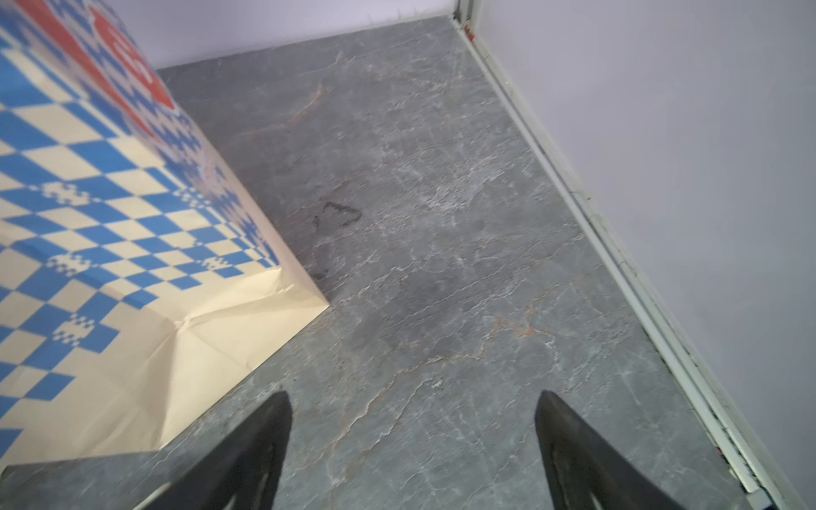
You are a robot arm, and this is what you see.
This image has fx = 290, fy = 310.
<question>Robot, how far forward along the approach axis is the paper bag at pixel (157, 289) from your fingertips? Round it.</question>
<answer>Along the gripper's pointing direction, the paper bag at pixel (157, 289) lies ahead of the fingertips by 0.07 meters.</answer>
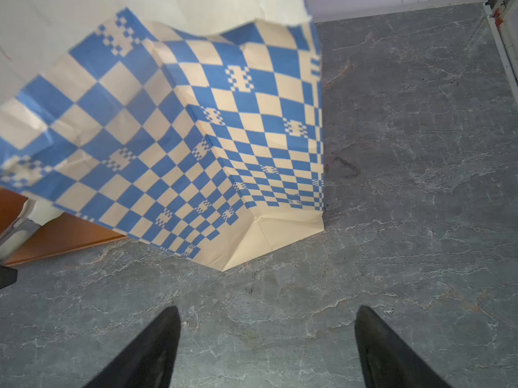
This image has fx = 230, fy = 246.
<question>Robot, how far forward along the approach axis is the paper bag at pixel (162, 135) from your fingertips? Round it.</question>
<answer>Along the gripper's pointing direction, the paper bag at pixel (162, 135) lies ahead of the fingertips by 0.06 meters.</answer>
